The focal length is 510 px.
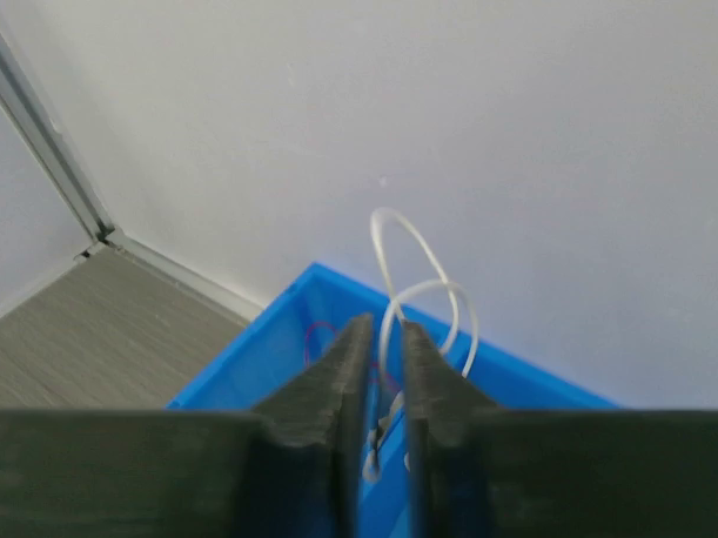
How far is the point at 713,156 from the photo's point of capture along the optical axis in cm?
20.5

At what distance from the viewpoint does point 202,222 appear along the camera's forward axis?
1.798 ft

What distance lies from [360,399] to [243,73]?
0.307 metres

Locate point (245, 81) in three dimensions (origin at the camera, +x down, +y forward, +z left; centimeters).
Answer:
(-13.1, 36.3, 7.9)

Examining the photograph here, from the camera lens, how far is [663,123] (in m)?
0.210

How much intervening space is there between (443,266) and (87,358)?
1.356 ft

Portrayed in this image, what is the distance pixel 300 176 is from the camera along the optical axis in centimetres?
39.6

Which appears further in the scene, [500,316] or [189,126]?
[189,126]

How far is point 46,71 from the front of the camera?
53.5 cm

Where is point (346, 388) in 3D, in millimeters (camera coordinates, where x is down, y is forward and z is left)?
(22, 93, 2)

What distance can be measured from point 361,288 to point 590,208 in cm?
21.9

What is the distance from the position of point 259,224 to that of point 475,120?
0.864 feet

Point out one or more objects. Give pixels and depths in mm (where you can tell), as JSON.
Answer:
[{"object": "blue bin", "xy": [257, 331], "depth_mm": 423}, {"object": "white cable", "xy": [418, 286]}, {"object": "back wall", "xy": [598, 132], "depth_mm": 230}]

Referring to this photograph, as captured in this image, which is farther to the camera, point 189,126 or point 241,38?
point 189,126

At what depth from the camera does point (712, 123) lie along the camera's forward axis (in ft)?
0.649

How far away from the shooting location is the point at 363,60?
0.289 metres

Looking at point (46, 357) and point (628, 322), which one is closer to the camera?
point (628, 322)

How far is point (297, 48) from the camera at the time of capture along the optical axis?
313 mm
